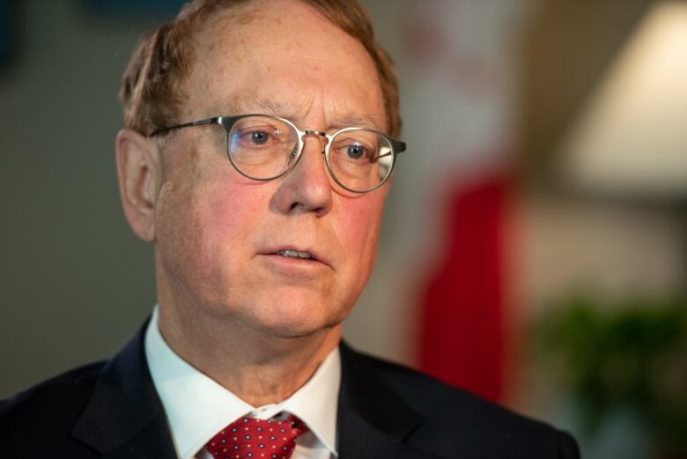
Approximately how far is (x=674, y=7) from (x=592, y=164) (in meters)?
2.31

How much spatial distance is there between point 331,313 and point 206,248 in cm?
26

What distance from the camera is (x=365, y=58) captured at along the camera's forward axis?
1.73 m

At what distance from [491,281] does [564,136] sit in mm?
2782

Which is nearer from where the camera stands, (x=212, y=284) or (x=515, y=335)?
(x=212, y=284)

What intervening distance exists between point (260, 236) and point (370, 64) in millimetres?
474

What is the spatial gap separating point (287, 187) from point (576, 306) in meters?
3.12

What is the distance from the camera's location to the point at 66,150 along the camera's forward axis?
3.99 m

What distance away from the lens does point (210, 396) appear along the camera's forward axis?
1607 mm

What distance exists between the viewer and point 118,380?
169cm

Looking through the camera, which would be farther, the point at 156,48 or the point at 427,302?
the point at 427,302

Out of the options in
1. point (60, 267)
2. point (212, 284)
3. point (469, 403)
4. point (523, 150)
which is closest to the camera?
point (212, 284)

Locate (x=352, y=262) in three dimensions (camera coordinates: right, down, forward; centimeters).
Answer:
(2, 6, 160)

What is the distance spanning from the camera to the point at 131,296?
403cm

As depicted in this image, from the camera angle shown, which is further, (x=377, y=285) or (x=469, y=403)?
(x=377, y=285)

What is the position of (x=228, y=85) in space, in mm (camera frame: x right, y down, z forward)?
(-212, -266, 1587)

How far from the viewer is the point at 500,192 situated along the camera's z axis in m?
4.11

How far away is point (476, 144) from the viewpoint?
13.5ft

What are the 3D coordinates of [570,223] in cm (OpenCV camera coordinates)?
(171, -5, 650)

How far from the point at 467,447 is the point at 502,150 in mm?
2526

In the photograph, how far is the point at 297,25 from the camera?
5.42ft

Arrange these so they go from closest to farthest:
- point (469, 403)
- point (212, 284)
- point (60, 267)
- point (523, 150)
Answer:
1. point (212, 284)
2. point (469, 403)
3. point (60, 267)
4. point (523, 150)

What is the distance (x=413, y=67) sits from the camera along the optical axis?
4.36 m
